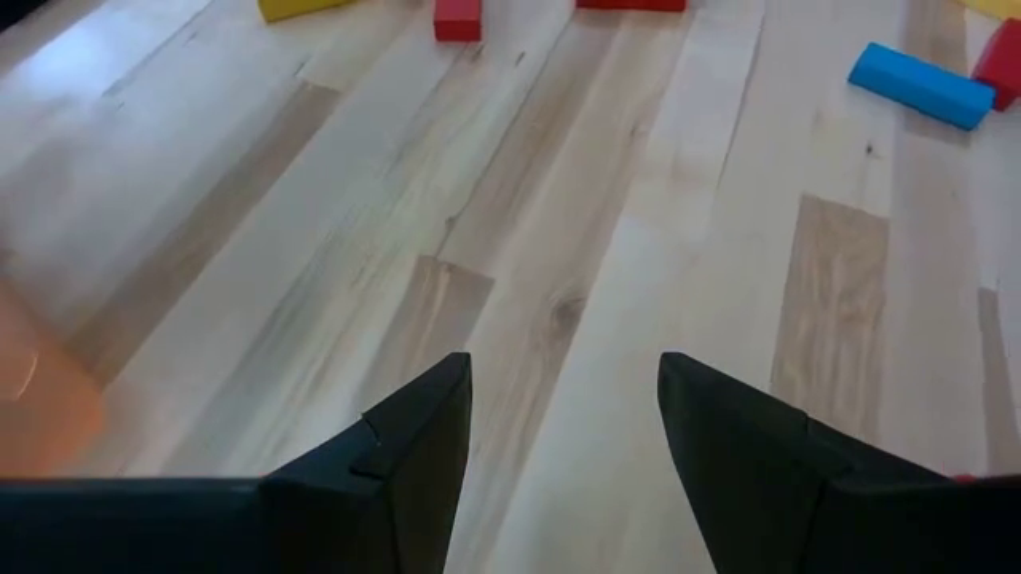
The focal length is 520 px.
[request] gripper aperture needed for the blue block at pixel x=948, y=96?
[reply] Approx. 1.1 in
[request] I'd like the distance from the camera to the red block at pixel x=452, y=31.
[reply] Approx. 12.9 in
